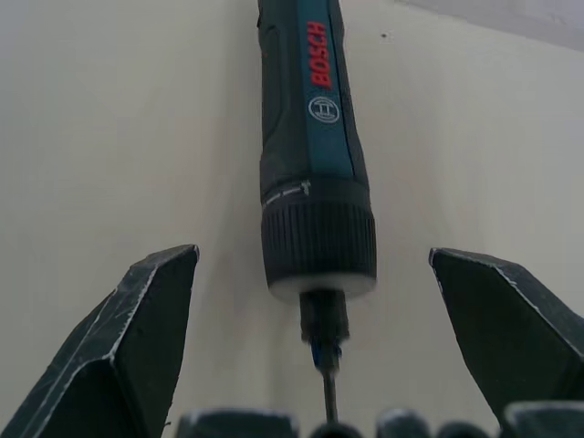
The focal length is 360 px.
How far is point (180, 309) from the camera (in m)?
0.088
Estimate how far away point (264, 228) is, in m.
0.108
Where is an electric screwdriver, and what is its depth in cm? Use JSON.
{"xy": [317, 219], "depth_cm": 10.2}
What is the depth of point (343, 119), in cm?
12.0
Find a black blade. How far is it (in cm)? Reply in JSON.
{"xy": [520, 338], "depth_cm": 6.8}
